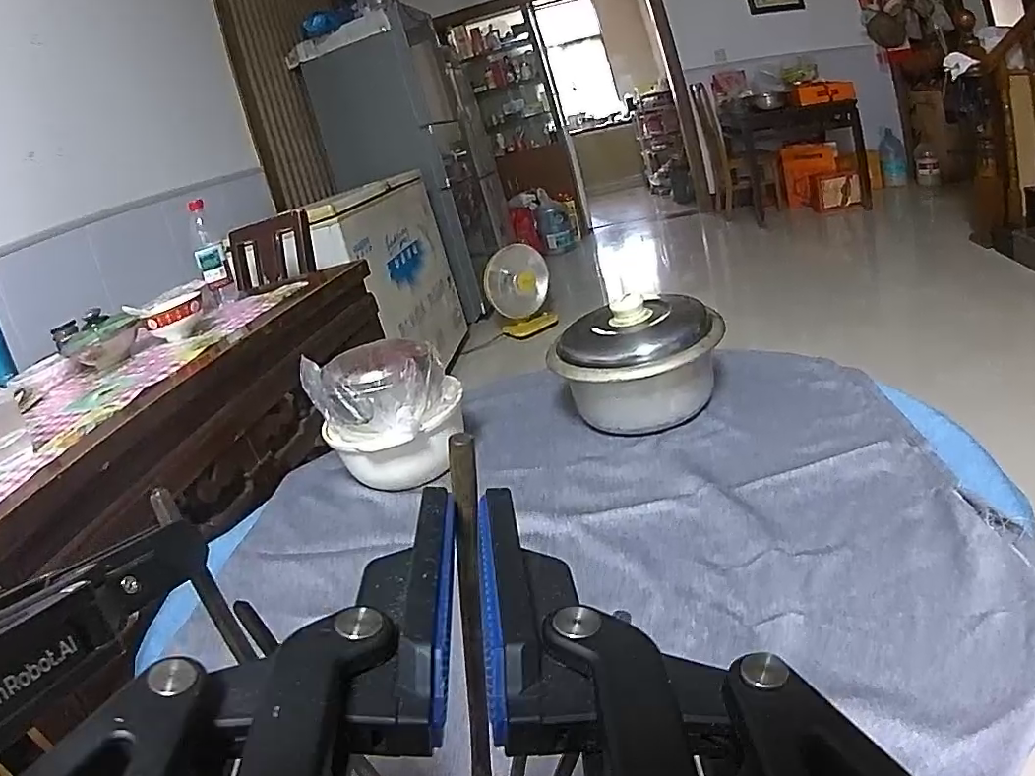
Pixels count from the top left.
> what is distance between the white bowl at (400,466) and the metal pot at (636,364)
around 29.1 centimetres
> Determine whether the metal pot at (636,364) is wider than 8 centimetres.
yes
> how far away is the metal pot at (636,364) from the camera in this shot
around 63.8 centimetres
